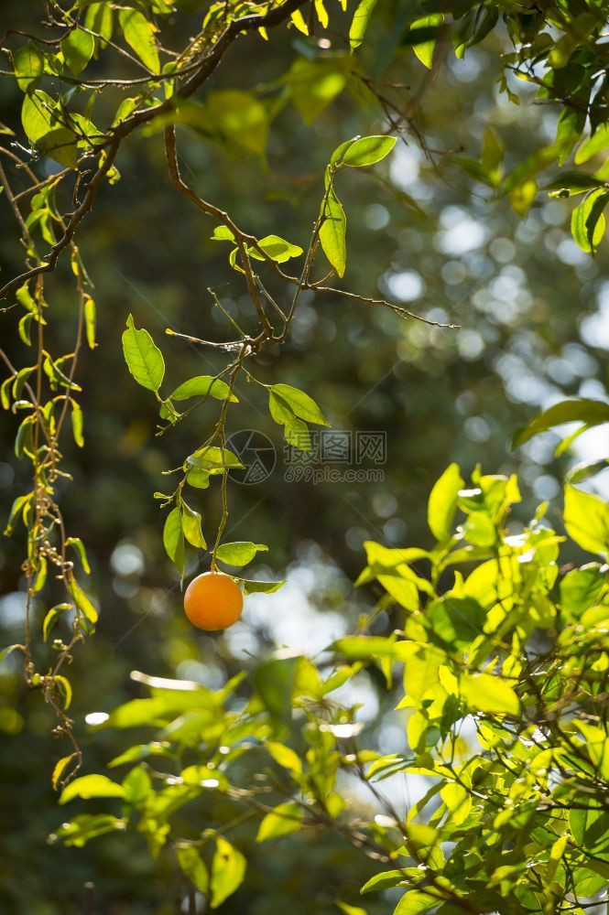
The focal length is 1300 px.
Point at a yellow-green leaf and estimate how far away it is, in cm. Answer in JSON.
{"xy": [140, 37], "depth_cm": 131.9}
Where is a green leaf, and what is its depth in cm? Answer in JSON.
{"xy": [334, 233], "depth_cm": 127.7}
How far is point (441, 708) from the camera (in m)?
1.116
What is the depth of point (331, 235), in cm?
127.8
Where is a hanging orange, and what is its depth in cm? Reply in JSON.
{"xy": [213, 601], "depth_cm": 140.8}
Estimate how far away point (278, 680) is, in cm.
90.0
